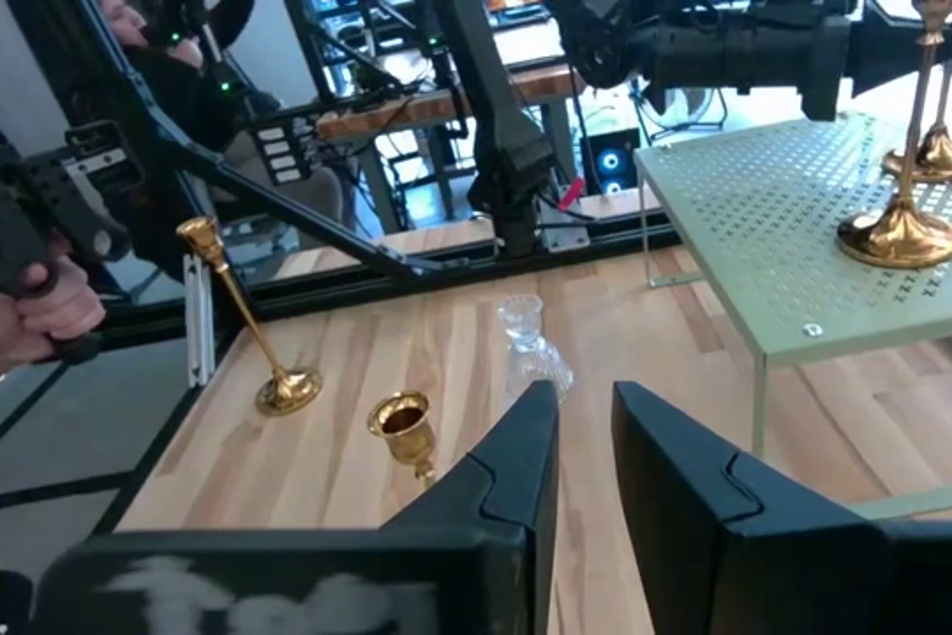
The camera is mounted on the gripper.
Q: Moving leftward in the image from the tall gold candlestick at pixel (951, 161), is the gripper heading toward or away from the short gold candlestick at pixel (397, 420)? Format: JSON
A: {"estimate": "toward"}
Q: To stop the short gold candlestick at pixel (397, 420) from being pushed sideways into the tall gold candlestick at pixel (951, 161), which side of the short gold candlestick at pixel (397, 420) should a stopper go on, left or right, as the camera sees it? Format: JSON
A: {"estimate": "right"}
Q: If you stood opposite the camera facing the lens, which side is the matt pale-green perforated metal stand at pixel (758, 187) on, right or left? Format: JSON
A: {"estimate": "left"}
